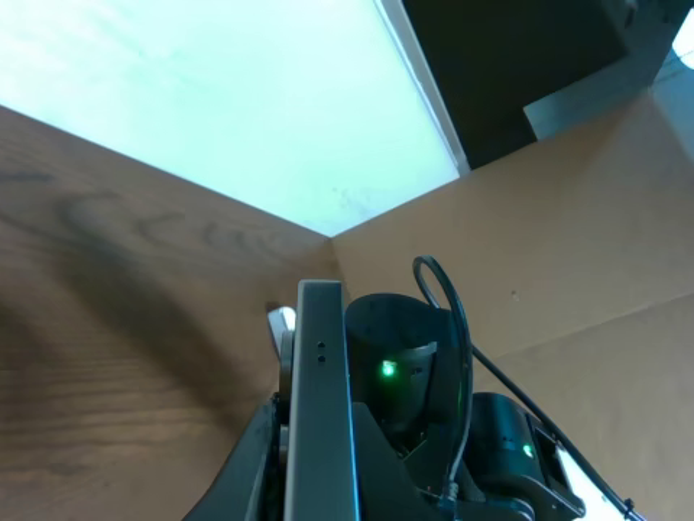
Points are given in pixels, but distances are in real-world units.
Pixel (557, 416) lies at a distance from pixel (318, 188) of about 66.6 cm.
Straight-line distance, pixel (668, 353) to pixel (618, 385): 10.9 cm.
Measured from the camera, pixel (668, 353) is 91.7 cm away.
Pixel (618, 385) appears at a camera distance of 94.0 cm.
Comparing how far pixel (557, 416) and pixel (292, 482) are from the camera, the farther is pixel (557, 416).
